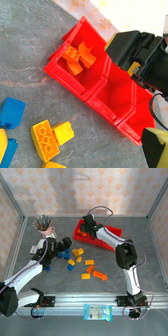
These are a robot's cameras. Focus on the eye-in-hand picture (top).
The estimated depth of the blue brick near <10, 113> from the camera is 20.1 cm.
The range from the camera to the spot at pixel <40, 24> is 35.0 cm.
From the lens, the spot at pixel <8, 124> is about 20.4 cm away.
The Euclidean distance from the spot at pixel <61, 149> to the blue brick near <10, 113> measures 13.4 cm.
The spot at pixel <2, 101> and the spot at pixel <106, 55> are 27.0 cm apart.
